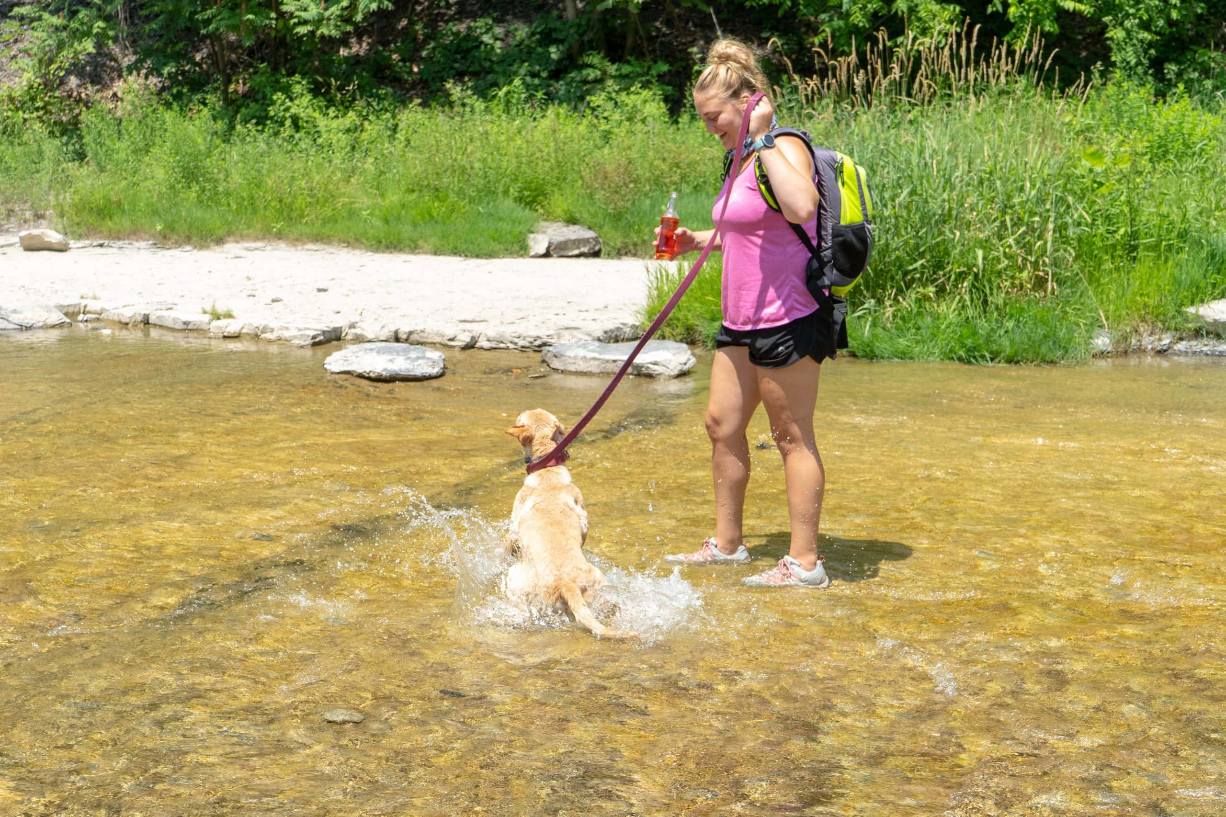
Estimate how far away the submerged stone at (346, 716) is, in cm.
341.6
